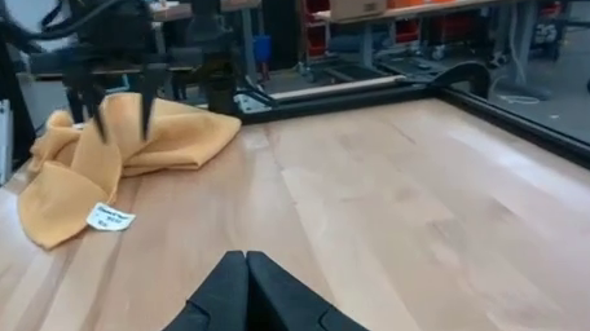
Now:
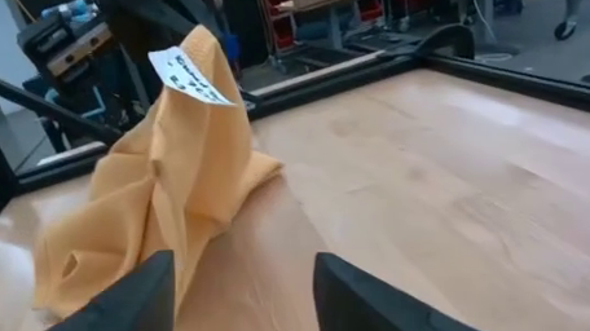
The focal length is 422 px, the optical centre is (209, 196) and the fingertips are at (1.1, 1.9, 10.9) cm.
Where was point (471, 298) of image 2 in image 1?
[425, 306]
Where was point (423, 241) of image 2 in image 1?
[396, 252]
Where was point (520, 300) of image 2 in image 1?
[466, 313]
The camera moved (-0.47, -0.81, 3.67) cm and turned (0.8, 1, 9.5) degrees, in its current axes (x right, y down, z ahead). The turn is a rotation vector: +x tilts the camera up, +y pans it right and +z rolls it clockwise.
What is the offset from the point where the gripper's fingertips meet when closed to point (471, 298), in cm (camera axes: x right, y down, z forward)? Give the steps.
In image 1: (425, 306)
Lens distortion: small
With the camera's turn undone = (425, 306) rotated by (-0.8, -1, -9.5) degrees = (432, 275)
Shift in x = 432 − 471 = -39 px
Pixels from centre = 432 − 209 = 223 px
Depth = (focal length × move right − pixels from centre × move ahead) / shift = (422 × (-0.47) − 223 × 3.67) / (-39) = (-198.34 − 818.41) / (-39) = -1016.75 / (-39) = 26.1 cm
Right of the camera ≈ 16.4 cm
Down from the camera ≈ 6.4 cm
From the fingertips = (right, down, depth) − fingertips = (16.4, 6.4, 26.1) − (1.1, 1.9, 10.9) = (15.3, 4.5, 15.2) cm
Between the fingers? no
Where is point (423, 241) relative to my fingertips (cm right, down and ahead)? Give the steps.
In image 1: (396, 252)
Lens distortion: small
With the camera's turn undone = (396, 252) rotated by (-0.8, -1, -9.5) degrees = (395, 227)
Shift in x = 395 − 423 = -28 px
Pixels from centre = 395 − 209 = 186 px
Depth = (focal length × move right − pixels from centre × move ahead) / shift = (422 × (-0.47) − 186 × 3.67) / (-28) = (-198.34 − 682.62) / (-28) = -880.96 / (-28) = 31.5 cm
Right of the camera = (x − centre x) × depth / focal length = (423 − 209) × 31.5 / 422 = 16.0 cm
Down from the camera = (y − centre y) × depth / focal length = (241 − 196) × 31.5 / 422 = 3.4 cm
From the fingertips = (right, down, depth) − fingertips = (16.0, 3.4, 31.5) − (1.1, 1.9, 10.9) = (14.9, 1.5, 20.6) cm
Between the fingers? no
